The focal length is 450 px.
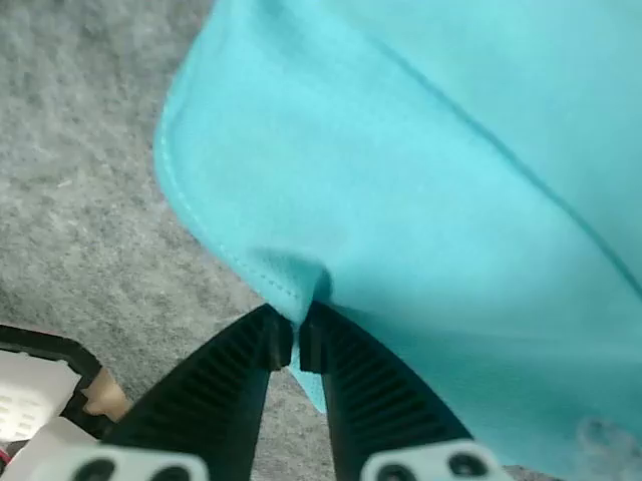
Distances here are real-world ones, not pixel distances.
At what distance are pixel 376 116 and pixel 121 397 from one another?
0.499 ft

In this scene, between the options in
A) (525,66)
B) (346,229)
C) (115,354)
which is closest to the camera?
(525,66)

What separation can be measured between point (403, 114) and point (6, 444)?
19.7cm

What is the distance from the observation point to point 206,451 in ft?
0.26

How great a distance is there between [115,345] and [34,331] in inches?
1.28

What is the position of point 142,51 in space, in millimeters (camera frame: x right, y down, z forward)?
(-41, -41, 99)

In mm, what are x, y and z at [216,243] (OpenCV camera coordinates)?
(-29, 1, 116)

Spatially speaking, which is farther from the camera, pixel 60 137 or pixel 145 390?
pixel 145 390

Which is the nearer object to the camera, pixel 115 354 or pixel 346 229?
pixel 346 229

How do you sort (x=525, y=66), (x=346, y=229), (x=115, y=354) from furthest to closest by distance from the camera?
(x=115, y=354) → (x=346, y=229) → (x=525, y=66)

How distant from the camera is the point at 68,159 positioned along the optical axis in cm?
11.8

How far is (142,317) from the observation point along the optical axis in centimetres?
14.7

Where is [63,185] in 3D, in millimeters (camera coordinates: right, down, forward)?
(-72, -15, 123)

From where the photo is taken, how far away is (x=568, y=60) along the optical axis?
85mm

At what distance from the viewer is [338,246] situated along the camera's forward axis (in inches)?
4.32

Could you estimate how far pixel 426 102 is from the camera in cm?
8.9

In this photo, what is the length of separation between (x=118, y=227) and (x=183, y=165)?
3.7 centimetres

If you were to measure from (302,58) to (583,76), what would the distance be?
0.05m

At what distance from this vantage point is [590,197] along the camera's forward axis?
9.3 centimetres

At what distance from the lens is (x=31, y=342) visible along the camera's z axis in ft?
0.54

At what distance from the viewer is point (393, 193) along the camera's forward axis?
0.10 metres
